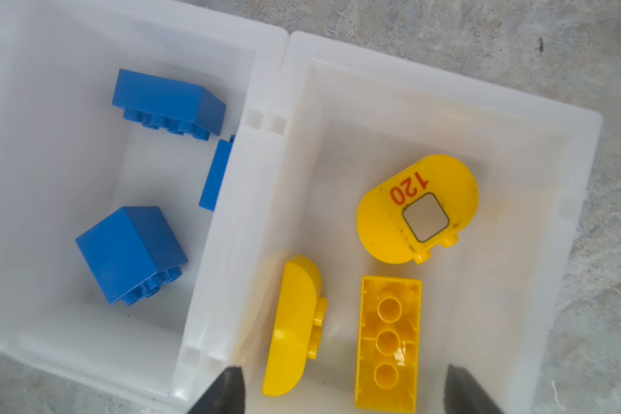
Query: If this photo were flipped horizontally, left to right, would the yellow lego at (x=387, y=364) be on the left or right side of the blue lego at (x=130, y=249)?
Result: left
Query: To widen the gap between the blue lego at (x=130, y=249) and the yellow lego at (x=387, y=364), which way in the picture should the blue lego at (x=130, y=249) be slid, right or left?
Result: left
